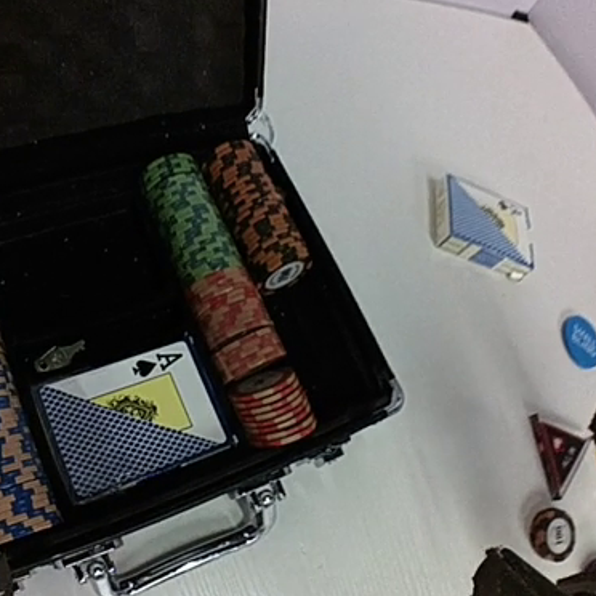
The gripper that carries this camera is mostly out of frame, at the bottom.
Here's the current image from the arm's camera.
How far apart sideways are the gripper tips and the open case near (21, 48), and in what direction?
0.126 m left.
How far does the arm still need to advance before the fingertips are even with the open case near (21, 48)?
Roughly 0.240 m.
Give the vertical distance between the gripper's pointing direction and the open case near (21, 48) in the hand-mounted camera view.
0.108 m up.
